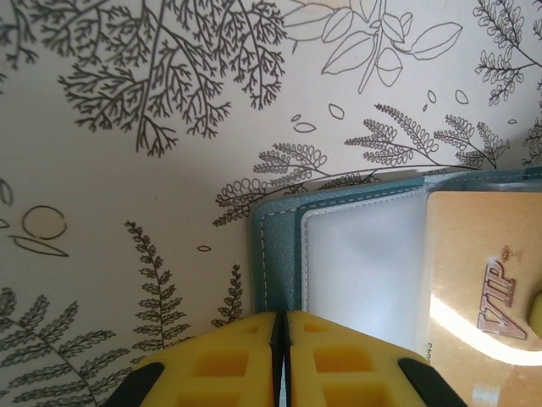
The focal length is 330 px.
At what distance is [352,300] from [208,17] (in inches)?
3.34

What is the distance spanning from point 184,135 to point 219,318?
0.048 meters

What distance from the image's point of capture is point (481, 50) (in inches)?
4.08

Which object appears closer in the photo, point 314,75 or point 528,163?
point 314,75

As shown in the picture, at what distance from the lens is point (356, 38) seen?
3.34 inches

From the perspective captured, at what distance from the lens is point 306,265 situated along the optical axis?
0.092 m

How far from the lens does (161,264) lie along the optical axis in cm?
7.8

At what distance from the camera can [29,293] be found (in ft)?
0.223

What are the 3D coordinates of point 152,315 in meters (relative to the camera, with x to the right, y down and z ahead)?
(-0.030, 0.027, 0.080)

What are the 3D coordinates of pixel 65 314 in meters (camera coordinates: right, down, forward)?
(-0.046, 0.024, 0.072)

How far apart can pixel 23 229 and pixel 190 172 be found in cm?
3.5

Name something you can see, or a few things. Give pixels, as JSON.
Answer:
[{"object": "milky see-through pocket", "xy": [364, 271]}]

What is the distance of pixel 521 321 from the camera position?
0.363ft

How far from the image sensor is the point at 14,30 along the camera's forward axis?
0.188 ft

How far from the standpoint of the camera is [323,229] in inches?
3.62

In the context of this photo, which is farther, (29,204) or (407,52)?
(407,52)

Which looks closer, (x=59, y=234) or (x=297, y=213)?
(x=59, y=234)

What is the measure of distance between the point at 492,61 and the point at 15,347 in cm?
15.2
